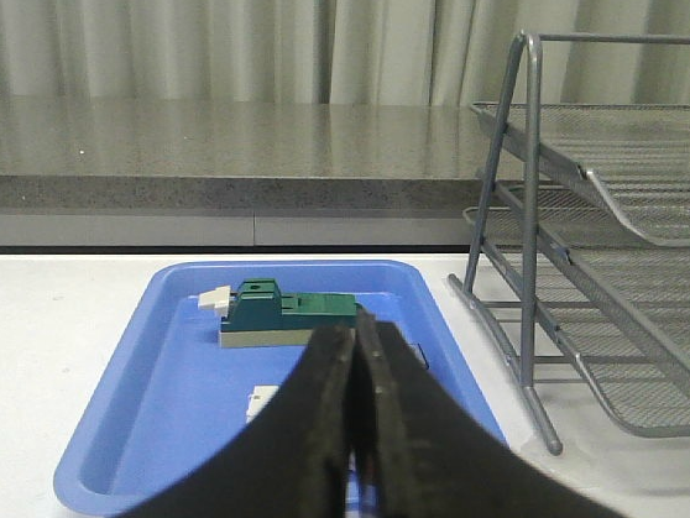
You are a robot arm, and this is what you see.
Q: How far is the spot at pixel (262, 58) beyond the spot at pixel (242, 314) as seen from the camera (cm)? Tell me briefly.
A: Estimated 72.7 cm.
Q: Out of the spot at pixel (349, 106) and the spot at pixel (628, 485), which is closer in? Answer in a sentence.
A: The closer one is the spot at pixel (628, 485).
Q: Depth of the spot at pixel (25, 35) from the viewer (cm)? Tell me briefly.
A: Roughly 118.5 cm.
Q: Give me the range from the camera to the spot at pixel (670, 477). In cm, please. Tell me briefly.
A: About 40.1 cm.
Q: At what distance from the camera does the spot at pixel (336, 490) appear (cm)? Tell me briefly.
A: About 8.0 cm from the camera.
